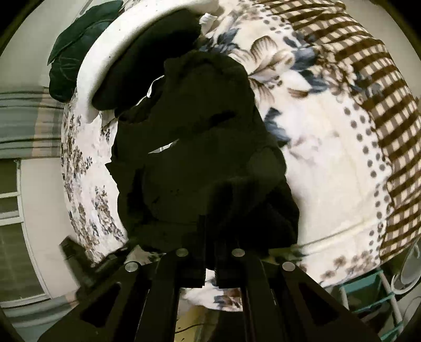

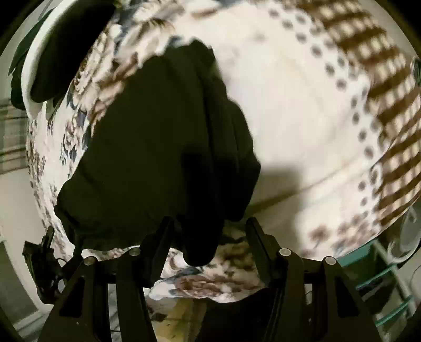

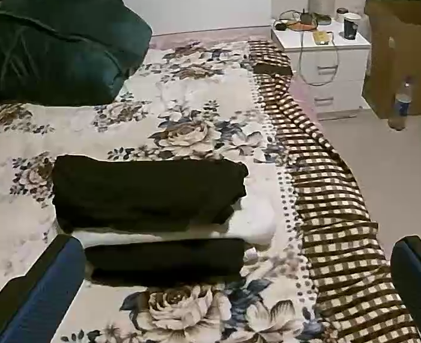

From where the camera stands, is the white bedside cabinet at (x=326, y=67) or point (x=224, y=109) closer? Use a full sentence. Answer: Looking at the white bedside cabinet at (x=326, y=67) and point (x=224, y=109), what sits nearer the lens is point (x=224, y=109).
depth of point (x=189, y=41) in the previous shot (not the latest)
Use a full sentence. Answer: In camera coordinates, point (x=189, y=41) in the previous shot (not the latest) has a depth of 14.0 cm.
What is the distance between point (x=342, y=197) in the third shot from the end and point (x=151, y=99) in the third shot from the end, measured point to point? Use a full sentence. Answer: Point (x=342, y=197) in the third shot from the end and point (x=151, y=99) in the third shot from the end sit about 39.7 cm from each other.
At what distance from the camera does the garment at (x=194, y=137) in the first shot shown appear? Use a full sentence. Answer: The scene depth at the garment at (x=194, y=137) in the first shot shown is 26.3 cm.
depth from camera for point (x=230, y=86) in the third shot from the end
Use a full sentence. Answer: The depth of point (x=230, y=86) in the third shot from the end is 22.1 cm.
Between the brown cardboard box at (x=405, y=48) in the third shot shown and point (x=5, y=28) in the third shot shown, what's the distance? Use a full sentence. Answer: From the brown cardboard box at (x=405, y=48) in the third shot shown to point (x=5, y=28) in the third shot shown it is 172.0 cm.
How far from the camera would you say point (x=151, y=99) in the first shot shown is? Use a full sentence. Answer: The z-distance from the camera to point (x=151, y=99) in the first shot shown is 31.2 cm.
